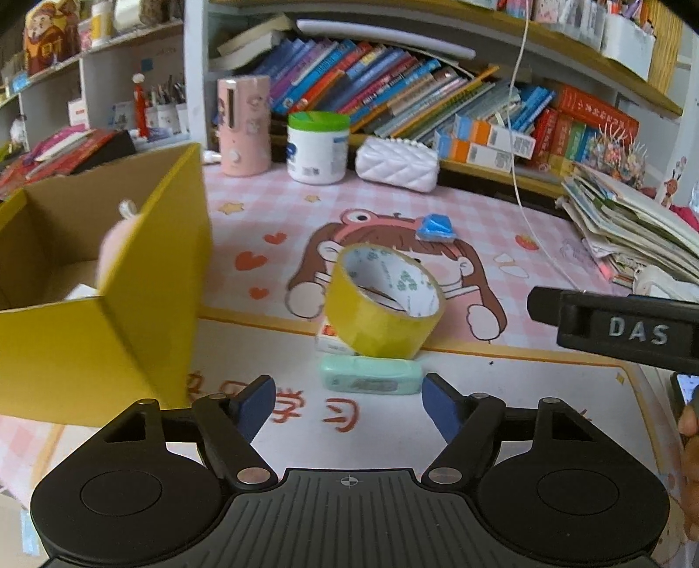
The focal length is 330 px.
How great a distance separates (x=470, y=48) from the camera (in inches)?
17.53

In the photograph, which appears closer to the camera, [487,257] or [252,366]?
[252,366]

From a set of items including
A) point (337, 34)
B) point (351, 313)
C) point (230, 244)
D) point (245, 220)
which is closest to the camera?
point (351, 313)

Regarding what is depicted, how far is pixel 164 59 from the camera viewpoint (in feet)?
2.065

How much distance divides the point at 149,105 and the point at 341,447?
919 millimetres

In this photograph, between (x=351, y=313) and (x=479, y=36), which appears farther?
(x=479, y=36)

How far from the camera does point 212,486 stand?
0.054m

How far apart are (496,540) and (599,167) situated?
27.33 inches

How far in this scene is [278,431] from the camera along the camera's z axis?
0.194 m

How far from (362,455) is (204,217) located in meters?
0.250

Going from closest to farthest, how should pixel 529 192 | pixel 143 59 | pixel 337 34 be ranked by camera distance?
pixel 337 34 → pixel 529 192 → pixel 143 59

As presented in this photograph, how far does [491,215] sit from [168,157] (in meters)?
0.438

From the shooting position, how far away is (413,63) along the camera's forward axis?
0.458 metres

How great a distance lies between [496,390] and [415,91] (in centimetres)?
52.6

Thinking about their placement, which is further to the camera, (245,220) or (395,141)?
(395,141)

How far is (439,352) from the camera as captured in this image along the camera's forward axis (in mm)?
254

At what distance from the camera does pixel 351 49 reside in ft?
1.506

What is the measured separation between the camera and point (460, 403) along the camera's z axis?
101 mm

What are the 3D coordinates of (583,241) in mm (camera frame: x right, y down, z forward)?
(382, -99, 434)

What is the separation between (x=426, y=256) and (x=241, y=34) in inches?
20.93

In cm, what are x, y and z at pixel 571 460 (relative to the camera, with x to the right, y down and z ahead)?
(5.1, 3.7, 5.6)

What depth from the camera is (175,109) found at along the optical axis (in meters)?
0.632

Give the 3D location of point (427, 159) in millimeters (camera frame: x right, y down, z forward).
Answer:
(114, -211, 445)
